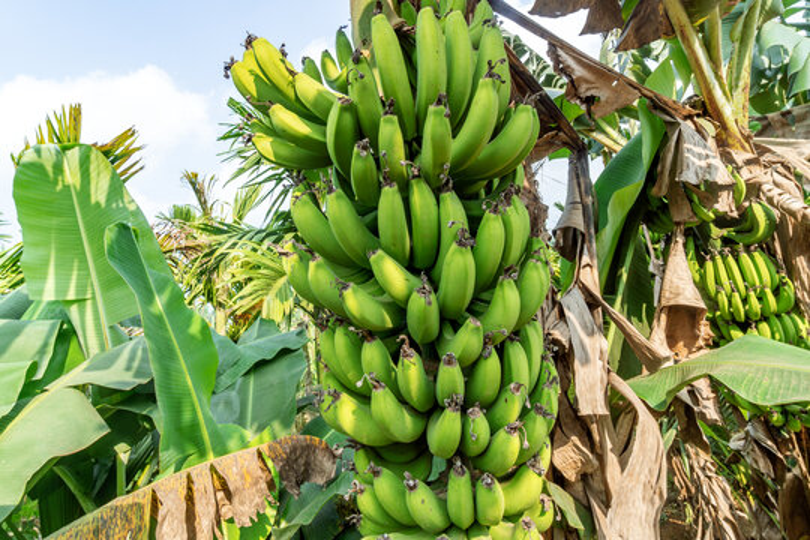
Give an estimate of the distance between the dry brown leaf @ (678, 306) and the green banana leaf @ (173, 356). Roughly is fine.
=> 4 feet.
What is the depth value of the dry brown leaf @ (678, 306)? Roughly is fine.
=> 5 feet.
